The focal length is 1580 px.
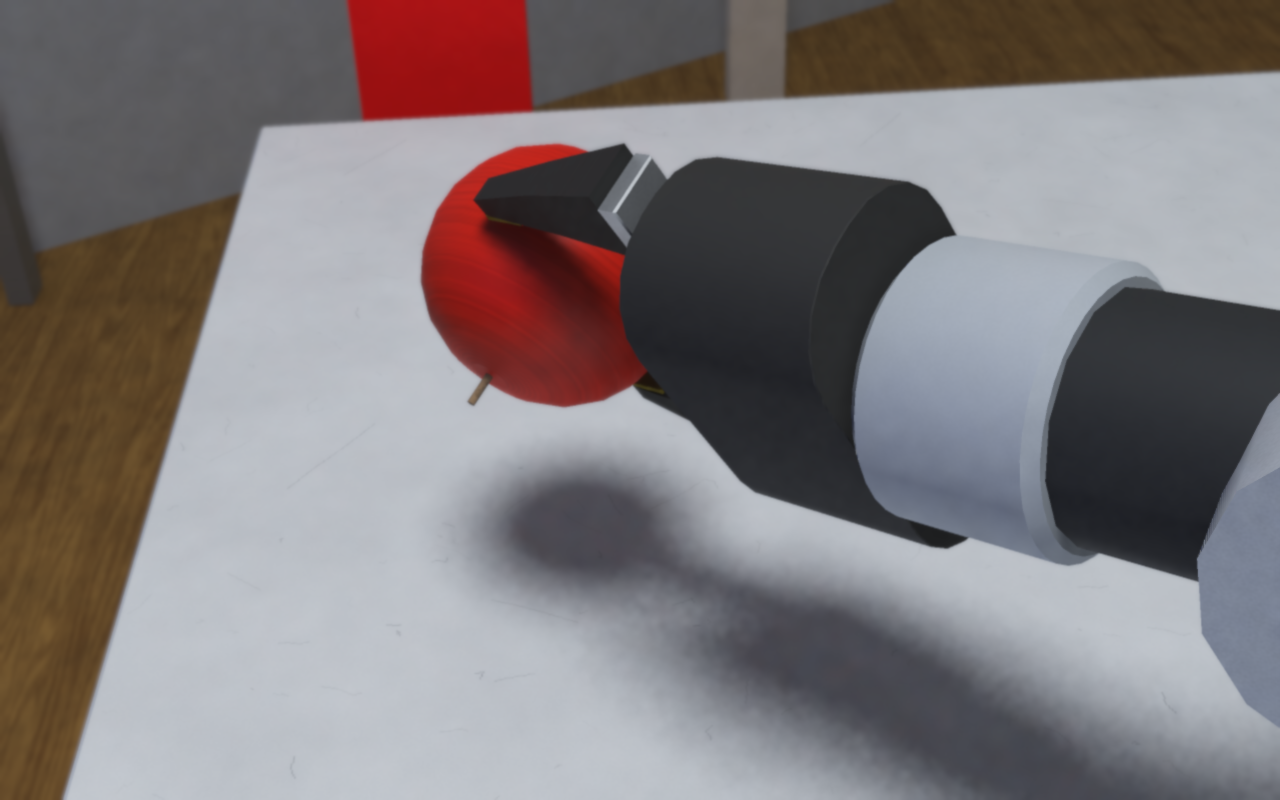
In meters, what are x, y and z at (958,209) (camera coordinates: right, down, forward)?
(0.157, -0.094, 0.778)

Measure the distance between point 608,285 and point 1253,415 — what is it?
189 mm

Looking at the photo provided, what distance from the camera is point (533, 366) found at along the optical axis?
1.468 feet

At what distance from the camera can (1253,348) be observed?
30.9 cm

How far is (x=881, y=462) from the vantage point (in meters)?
0.356

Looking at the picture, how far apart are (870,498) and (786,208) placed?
0.077 meters

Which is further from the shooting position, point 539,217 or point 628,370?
point 628,370

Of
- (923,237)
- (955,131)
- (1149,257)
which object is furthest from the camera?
(955,131)

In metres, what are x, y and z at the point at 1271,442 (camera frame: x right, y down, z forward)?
(0.113, 0.008, 0.283)

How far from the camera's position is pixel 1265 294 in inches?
27.68

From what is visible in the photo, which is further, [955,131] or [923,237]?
[955,131]

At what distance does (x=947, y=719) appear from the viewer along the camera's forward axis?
19.42 inches

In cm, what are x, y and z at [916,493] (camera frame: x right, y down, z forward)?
(6.2, 2.1, 35.5)

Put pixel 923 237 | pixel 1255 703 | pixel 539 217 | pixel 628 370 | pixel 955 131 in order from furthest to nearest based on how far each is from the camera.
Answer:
pixel 955 131 → pixel 628 370 → pixel 539 217 → pixel 923 237 → pixel 1255 703

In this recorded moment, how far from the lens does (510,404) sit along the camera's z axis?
645mm

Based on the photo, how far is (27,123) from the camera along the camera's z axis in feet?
8.380

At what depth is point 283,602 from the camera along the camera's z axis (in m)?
0.547

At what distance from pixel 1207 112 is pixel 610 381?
21.29 inches

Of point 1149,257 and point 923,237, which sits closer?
point 923,237

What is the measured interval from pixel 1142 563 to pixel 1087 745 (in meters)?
0.165

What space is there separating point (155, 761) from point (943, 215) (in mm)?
293

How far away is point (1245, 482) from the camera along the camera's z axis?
0.911ft

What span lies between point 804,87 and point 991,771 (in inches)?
109.92
